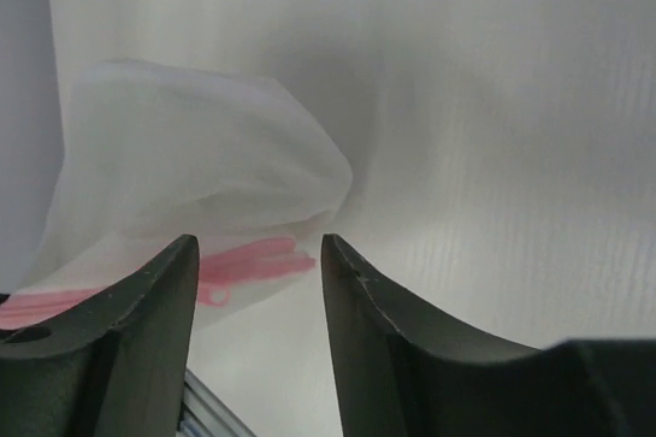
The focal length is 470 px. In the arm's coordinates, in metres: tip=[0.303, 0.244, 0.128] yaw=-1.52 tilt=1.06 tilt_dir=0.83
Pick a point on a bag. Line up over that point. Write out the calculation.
Bag: at (213, 157)
Going straight down, the gripper lands at: (449, 194)
Error right in the picture ≈ -0.049 m
Error up in the picture ≈ 0.020 m
Picture right, in the arm's axes = (cos(yaw), sin(yaw)) = (cos(-1.52), sin(-1.52)) = (0.051, -0.999)
Picture up, in the arm's axes = (-sin(yaw), cos(yaw)) = (0.999, 0.051)
Move = error right × picture right + error up × picture up = -0.049 × (0.051, -0.999) + 0.020 × (0.999, 0.051) = (0.017, 0.050) m
Target = tip + move = (0.303, 0.244) + (0.017, 0.050) = (0.320, 0.294) m
Length of the move = √(0.017² + 0.050²) = 0.053 m
Lined up before moving (within 0.02 m)? 0.053 ≥ 0.02, so no
